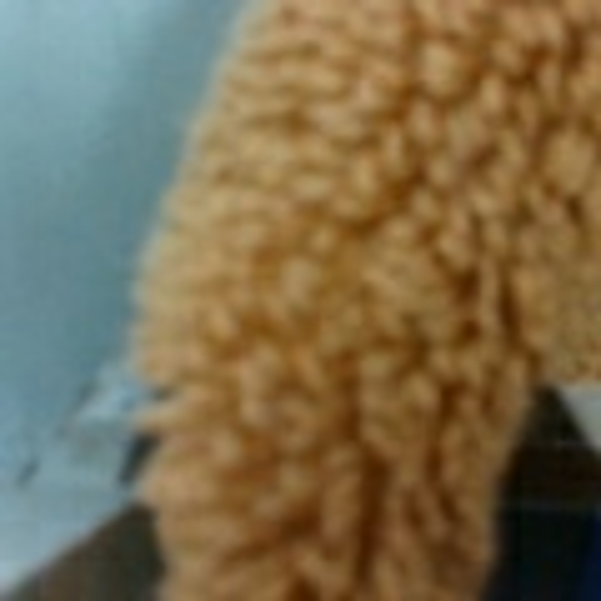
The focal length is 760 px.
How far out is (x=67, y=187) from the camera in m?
0.06

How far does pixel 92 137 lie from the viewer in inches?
2.23

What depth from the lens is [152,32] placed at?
56 mm

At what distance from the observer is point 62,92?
56 mm

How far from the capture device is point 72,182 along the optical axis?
0.06m

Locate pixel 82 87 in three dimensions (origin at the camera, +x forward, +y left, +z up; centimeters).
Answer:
(5.6, 1.8, 1.7)

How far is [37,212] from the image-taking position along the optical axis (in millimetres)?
58

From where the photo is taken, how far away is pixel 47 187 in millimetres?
58

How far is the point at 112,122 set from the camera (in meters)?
0.06

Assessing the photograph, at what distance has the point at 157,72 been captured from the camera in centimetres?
5.6
